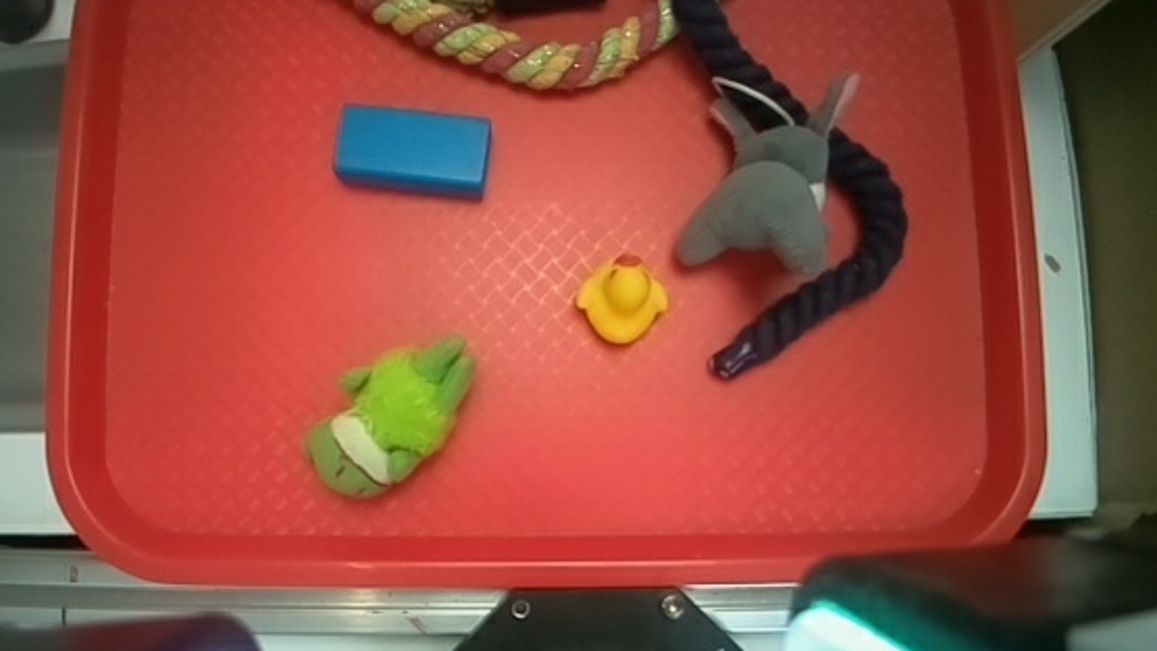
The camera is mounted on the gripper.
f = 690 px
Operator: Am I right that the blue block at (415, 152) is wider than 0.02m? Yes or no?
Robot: yes
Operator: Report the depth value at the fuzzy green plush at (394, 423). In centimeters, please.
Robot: about 24.8cm
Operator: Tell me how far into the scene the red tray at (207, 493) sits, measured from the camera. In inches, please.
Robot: about 10.8in
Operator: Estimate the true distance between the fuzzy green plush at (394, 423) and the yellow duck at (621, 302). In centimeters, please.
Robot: about 9.7cm
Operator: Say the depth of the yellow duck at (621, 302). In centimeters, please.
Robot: about 26.4cm
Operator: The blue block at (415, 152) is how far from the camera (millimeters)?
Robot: about 272mm
